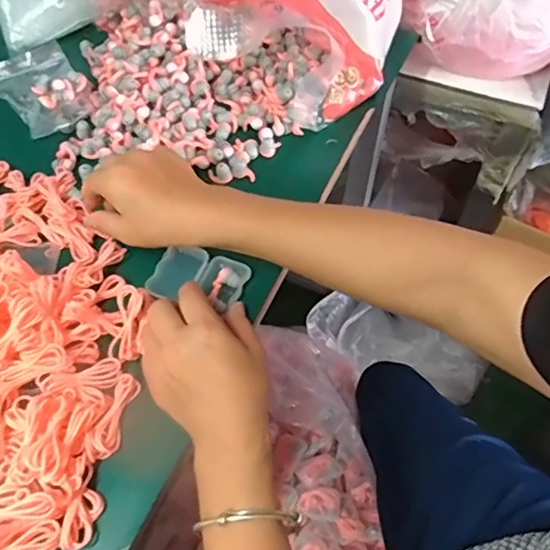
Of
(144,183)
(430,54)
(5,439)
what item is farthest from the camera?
(430,54)

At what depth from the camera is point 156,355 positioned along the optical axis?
0.37m

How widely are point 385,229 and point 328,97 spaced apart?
0.749ft

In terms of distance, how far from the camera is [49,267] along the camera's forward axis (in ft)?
1.50

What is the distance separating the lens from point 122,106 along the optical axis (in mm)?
527

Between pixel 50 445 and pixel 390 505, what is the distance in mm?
384

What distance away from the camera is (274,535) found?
313 millimetres

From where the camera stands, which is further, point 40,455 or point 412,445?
point 412,445

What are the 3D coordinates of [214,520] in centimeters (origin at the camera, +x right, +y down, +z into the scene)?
(-3.6, 14.8, 31.9)

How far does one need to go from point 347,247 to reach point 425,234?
54 millimetres

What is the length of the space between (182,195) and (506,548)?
38.0 centimetres

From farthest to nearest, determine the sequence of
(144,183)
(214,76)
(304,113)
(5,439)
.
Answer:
(214,76) > (304,113) > (144,183) > (5,439)

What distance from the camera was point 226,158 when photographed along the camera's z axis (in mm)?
514

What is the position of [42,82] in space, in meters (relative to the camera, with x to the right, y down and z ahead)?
(-0.239, -0.198, 0.545)

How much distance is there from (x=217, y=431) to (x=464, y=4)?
59.3 centimetres

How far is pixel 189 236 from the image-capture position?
0.40 metres

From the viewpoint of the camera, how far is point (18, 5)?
1.967ft

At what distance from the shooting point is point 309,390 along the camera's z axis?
591 millimetres

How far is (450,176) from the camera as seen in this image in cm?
132.2

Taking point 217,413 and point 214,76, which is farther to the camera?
point 214,76

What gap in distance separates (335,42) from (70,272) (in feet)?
1.06

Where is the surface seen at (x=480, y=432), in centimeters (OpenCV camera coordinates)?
(23.3, 17.9, 60.1)

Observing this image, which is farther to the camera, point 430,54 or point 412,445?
point 430,54
